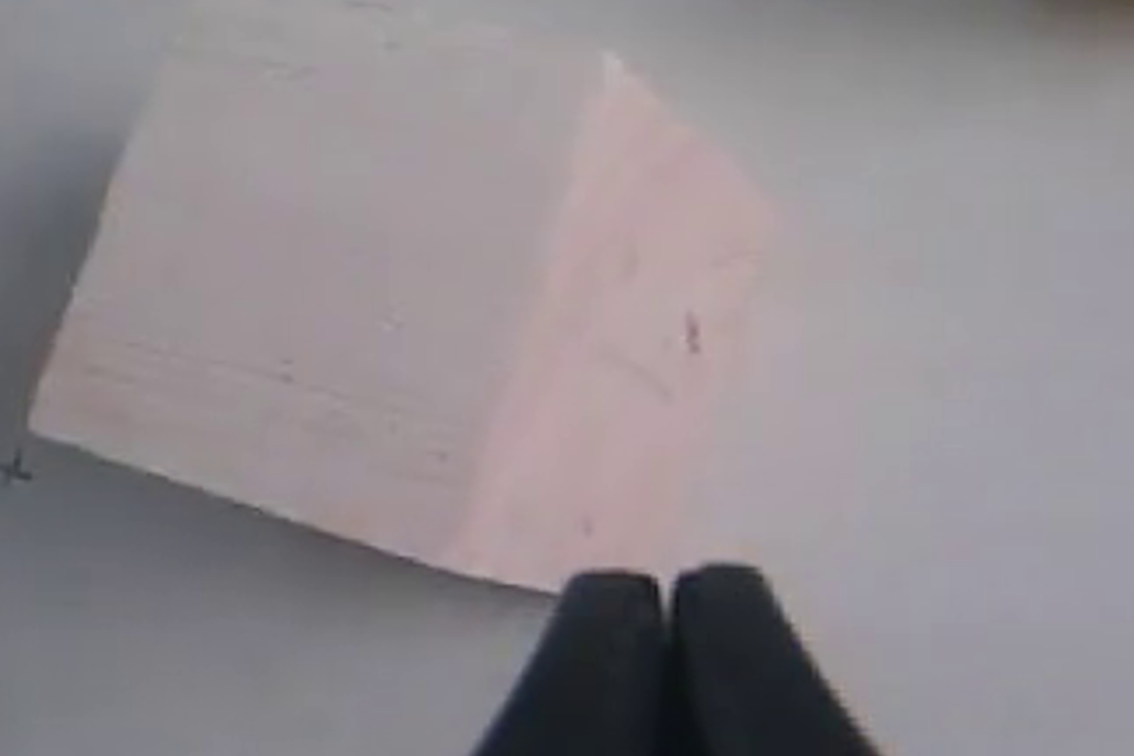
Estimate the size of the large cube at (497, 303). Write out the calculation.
True span ≈ 10.9 cm
Edges: (117, 177), (721, 378)
Apparent span = √((721 - 117)² + (378 - 177)²) = 637 px
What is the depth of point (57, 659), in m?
0.35
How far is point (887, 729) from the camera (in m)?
0.29
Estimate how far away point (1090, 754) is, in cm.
27.5
